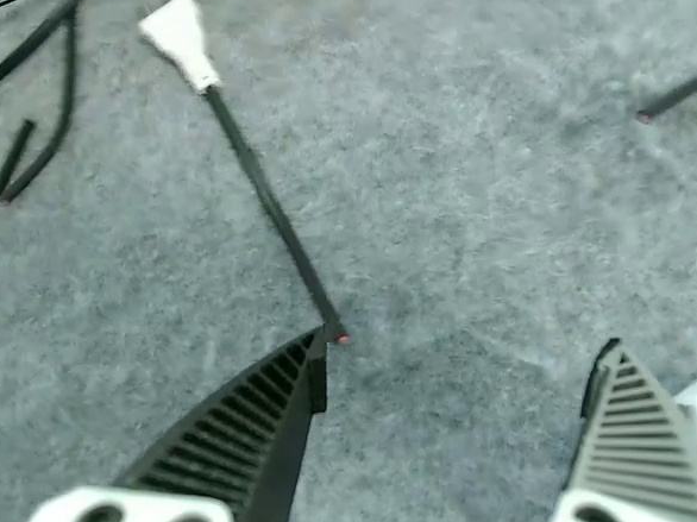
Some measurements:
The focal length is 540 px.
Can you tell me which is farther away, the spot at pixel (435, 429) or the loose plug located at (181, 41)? The loose plug located at (181, 41).
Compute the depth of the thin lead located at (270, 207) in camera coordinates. Approx. 21.0cm.
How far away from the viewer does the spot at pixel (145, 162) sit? Approx. 22.8cm.
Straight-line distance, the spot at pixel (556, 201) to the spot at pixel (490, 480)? Approx. 10.0cm.
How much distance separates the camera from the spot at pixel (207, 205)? Approx. 21.9cm.
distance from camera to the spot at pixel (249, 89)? Approx. 22.4cm.
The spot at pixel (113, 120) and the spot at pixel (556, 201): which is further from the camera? The spot at pixel (113, 120).
